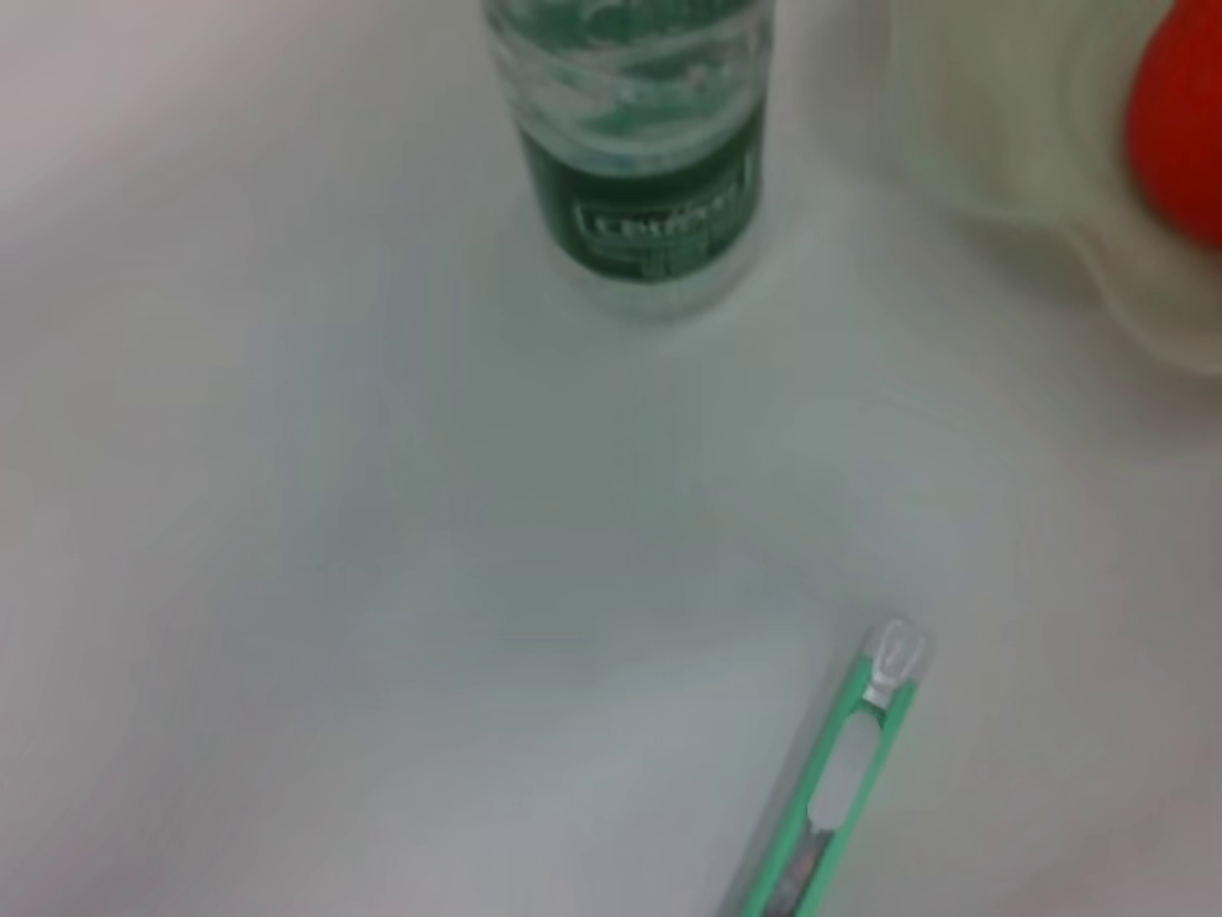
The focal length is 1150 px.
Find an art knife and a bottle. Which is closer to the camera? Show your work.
Art knife: pixel (841, 784), depth ≈ 27.7 cm
Bottle: pixel (640, 155), depth ≈ 23.8 cm
Depths: 23.8 < 27.7
Closer to the camera: bottle
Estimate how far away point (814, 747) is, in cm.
28.1
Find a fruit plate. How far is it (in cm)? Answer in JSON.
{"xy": [1012, 155], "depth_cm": 32.2}
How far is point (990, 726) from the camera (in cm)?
27.9
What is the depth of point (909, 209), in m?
0.323
